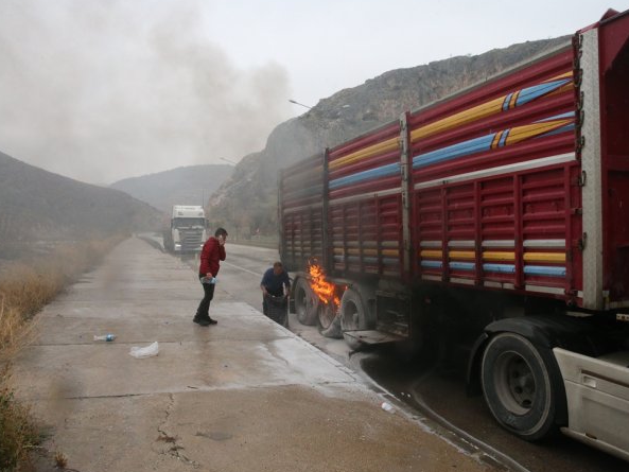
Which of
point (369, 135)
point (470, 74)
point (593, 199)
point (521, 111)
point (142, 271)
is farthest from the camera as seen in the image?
point (470, 74)

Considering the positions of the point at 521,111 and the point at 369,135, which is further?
the point at 369,135

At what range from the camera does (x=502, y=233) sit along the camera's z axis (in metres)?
4.52

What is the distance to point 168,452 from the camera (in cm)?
329

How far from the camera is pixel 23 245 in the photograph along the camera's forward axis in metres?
23.4

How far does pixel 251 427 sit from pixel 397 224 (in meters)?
3.34

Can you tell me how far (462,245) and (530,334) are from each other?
4.33 ft

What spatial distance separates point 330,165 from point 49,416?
5711 mm

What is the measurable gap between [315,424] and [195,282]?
11.0 m

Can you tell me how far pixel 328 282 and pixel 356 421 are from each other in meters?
4.66

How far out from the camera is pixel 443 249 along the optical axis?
17.5 feet

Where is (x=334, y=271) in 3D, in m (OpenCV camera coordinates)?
(0.32, 0.56, 8.36)

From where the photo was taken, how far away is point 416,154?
592 cm

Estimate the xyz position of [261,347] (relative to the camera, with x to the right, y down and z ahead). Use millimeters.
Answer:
(-653, 1372, 6414)

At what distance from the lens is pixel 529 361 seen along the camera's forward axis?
3.93m

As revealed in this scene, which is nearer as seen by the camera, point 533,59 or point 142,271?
point 533,59

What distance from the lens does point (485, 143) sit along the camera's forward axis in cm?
472

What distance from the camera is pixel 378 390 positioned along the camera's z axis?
488cm

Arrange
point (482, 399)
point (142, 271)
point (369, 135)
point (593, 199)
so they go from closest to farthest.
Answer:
1. point (593, 199)
2. point (482, 399)
3. point (369, 135)
4. point (142, 271)

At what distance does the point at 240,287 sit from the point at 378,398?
1063cm

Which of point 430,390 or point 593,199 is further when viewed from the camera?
point 430,390

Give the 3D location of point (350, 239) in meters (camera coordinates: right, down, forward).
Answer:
(0.54, 0.05, 7.74)

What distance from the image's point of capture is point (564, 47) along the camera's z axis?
12.9ft
